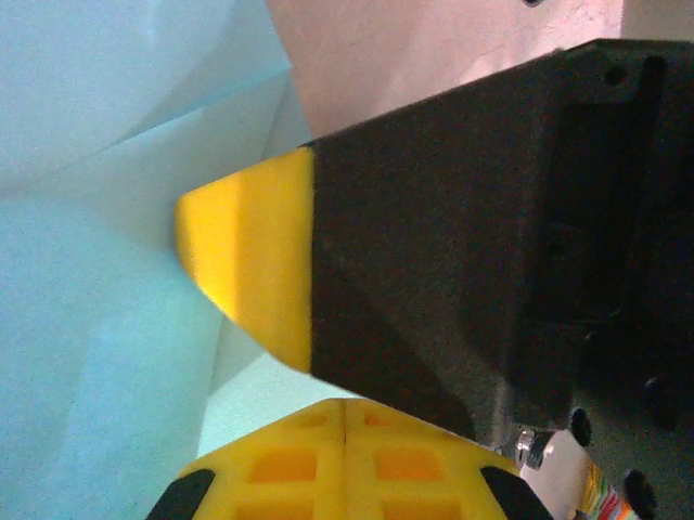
* **the paper @ (88, 325) depth value:** 7.8 cm.
* **the surface at (65, 411) camera distance:** 7.8 cm.
* **depth of the surface at (429, 427):** 7.6 cm.
* **the paper @ (88, 325) distance from the surface at (460, 150):** 7.1 cm.
* **the surface at (230, 207) distance from lens:** 7.1 cm.
* **measured depth of the surface at (625, 363):** 6.6 cm.
